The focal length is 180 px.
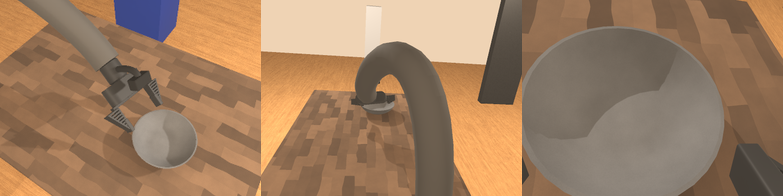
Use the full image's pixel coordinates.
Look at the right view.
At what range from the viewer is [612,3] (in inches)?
9.71

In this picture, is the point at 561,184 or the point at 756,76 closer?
the point at 561,184

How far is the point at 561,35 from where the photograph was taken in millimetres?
198

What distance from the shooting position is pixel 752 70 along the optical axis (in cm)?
23.7

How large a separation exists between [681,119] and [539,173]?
0.118 m

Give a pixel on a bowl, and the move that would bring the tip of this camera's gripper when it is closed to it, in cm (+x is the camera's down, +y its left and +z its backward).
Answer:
(620, 114), offset (-1.4, 1.7, -7.6)

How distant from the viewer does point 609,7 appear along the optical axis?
24.0 cm

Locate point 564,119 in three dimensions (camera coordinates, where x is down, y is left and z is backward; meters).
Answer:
(0.016, 0.068, -0.141)

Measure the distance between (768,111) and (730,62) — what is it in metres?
0.073

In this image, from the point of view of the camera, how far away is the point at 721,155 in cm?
16.7

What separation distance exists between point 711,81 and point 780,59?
0.171 m

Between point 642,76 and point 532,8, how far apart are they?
0.151 meters

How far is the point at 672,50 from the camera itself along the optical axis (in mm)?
178

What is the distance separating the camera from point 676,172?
0.128m

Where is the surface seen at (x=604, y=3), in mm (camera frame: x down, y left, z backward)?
(-125, 63, -243)

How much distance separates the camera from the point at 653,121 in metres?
0.165

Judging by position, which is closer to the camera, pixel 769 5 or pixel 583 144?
pixel 583 144

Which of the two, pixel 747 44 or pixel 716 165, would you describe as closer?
pixel 716 165
